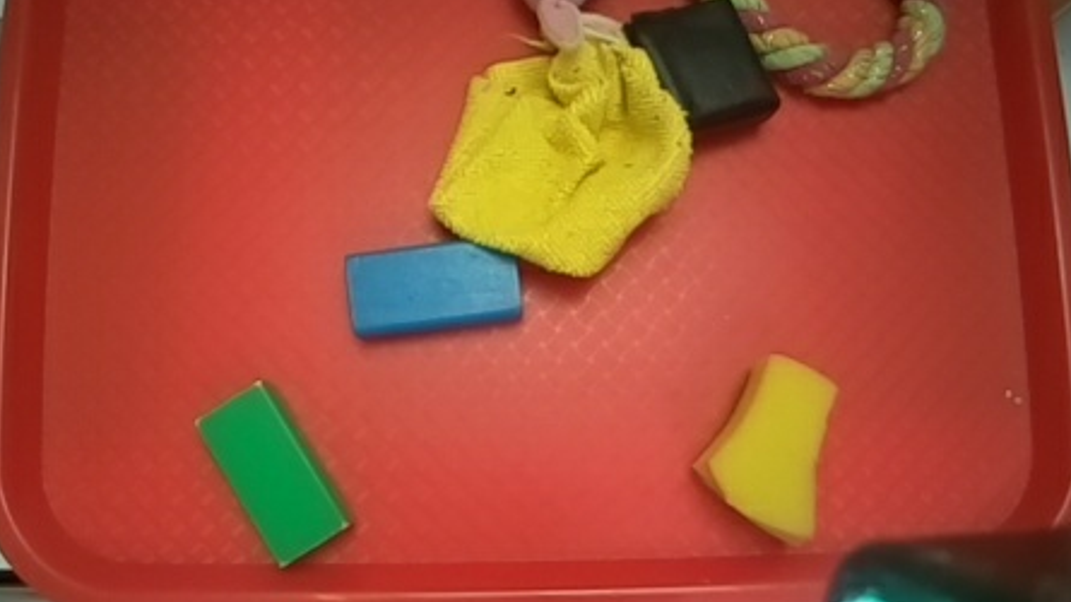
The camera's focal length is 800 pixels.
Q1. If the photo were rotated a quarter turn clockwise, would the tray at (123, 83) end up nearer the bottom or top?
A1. top

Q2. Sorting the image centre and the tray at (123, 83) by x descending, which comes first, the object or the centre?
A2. the centre

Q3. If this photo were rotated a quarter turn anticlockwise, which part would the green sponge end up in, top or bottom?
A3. bottom

